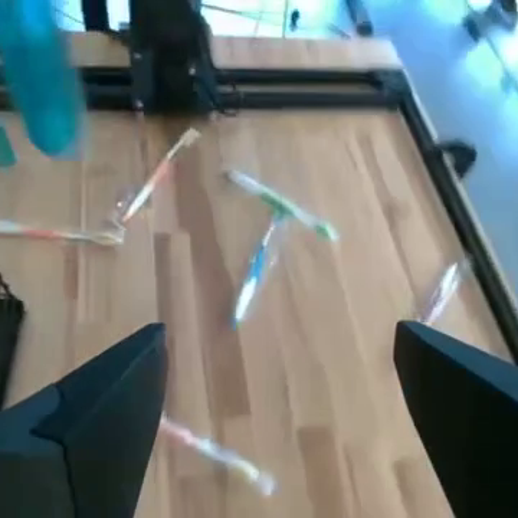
[INFO] forward gripper travel left to the blue tube at (20, 23) (inches): 1.9
[INFO] Tool tip up/down in camera frame to the blue tube at (20, 23): up
[INFO] lateral correction for the blue tube at (20, 23) (inches; count left as positive): 2.9
